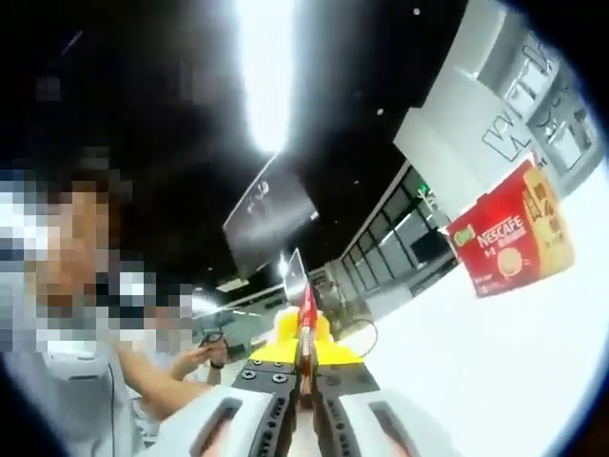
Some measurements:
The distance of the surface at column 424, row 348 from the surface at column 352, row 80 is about 2.32 m.
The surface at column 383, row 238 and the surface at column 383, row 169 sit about 1.97 m from each other.
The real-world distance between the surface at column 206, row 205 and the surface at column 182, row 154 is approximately 0.86 m.
